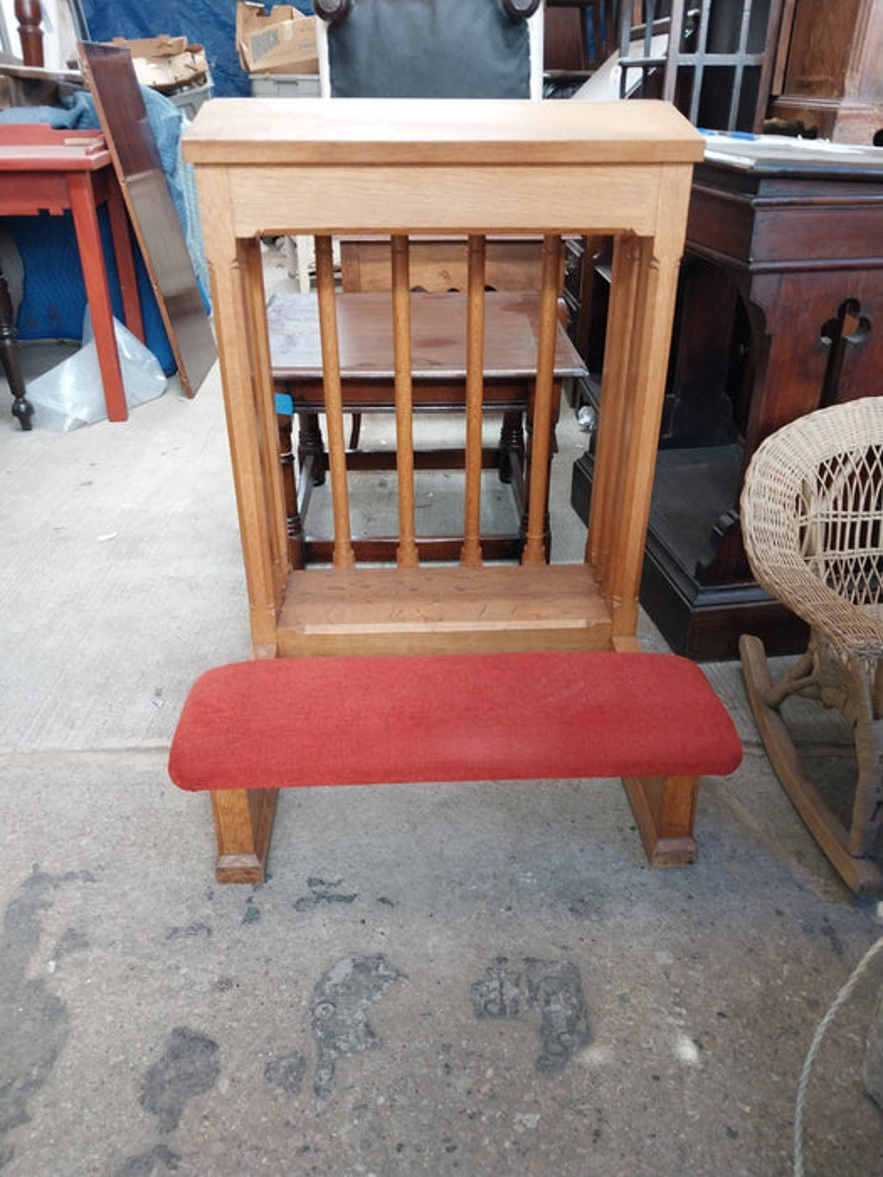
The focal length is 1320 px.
Let me know how far beyond the red upholstered seat pad @ column 451, row 718 the row of spindles @ column 470, row 402 sits along the viewing direction.
Options: 0.22 m | 0.11 m | 0.15 m | 0.31 m
Answer: 0.31 m
Along the viewing direction, how far away is the oak top shelf @ column 436, row 133?
Options: 3.04 m | 1.52 m
Answer: 1.52 m
How far apart, point to point, are the surface at column 638, row 947 and the oak top shelf @ column 436, row 133?
Options: 1.98 m | 0.48 m | 0.24 m | 0.98 m
Answer: 0.98 m
From this vantage point, how far off is the wooden frame @ column 473, row 200?
Options: 1.01 m | 1.54 m | 2.34 m
Answer: 1.54 m
Estimate how far the row of spindles @ column 470, row 402 lies from the red upholstered seat pad @ column 451, row 718 in the physical scene.
Options: 0.51 m | 1.13 m
Answer: 0.51 m
distance the surface at column 88, row 935 and the wooden frame @ column 473, row 200
Options: 0.49 m | 0.98 m
Answer: 0.98 m
is the camera less than 4 m away from the surface at column 170, row 880
Options: No | Yes
Answer: Yes
Estimate the camera's range to the surface at column 118, row 1001.
Options: 1.49 m | 0.63 m | 0.97 m
Answer: 1.49 m
